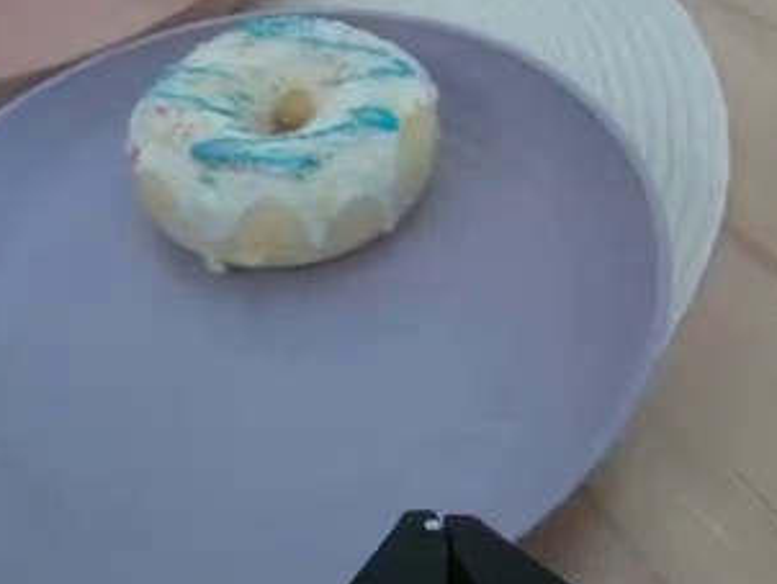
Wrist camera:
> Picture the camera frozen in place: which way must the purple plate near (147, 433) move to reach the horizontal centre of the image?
right
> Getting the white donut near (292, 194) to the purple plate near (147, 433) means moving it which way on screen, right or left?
left
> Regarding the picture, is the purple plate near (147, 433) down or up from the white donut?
down
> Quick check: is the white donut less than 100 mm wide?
yes
